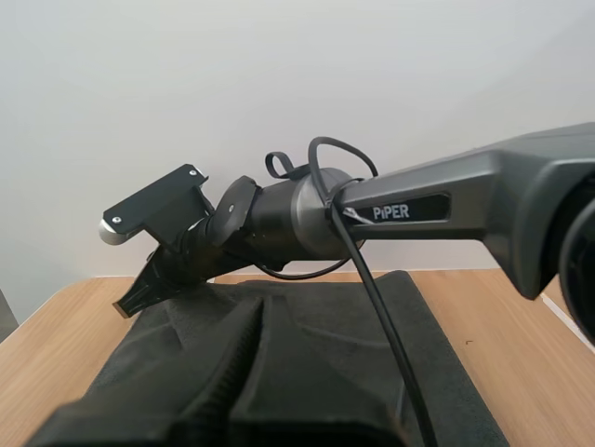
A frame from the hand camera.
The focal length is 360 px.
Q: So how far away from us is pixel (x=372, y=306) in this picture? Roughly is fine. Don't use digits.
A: forty-five centimetres
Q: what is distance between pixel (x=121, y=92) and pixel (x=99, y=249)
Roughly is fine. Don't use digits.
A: twenty-three centimetres
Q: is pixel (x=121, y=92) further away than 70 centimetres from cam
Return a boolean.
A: false
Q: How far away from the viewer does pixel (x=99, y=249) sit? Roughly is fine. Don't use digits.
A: fifty-two centimetres
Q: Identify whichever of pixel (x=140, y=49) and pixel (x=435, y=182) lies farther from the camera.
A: pixel (x=140, y=49)
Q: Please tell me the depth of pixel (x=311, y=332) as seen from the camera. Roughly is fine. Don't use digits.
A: forty-one centimetres
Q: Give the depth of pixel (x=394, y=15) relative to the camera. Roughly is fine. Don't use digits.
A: thirty-nine centimetres
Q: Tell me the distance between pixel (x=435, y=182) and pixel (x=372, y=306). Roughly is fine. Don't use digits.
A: thirty centimetres
